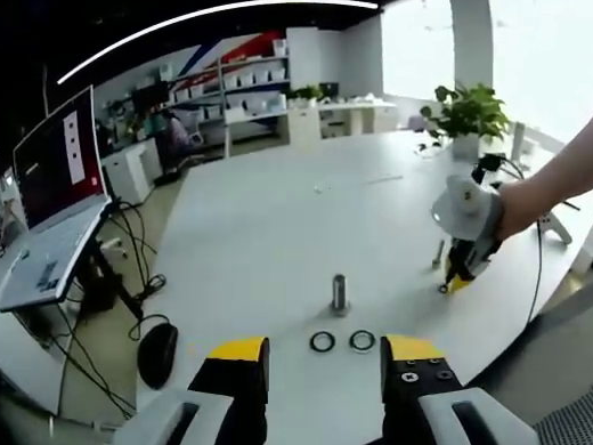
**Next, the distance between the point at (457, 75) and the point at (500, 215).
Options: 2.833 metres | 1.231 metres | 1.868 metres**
2.833 metres

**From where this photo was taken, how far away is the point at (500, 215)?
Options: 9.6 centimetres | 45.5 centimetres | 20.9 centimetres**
20.9 centimetres

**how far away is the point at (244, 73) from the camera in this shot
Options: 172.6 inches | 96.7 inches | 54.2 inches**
172.6 inches

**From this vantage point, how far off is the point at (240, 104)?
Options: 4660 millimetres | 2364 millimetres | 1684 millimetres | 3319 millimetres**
4660 millimetres

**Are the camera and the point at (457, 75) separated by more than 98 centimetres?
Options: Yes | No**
Yes

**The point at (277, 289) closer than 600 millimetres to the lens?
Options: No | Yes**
Yes

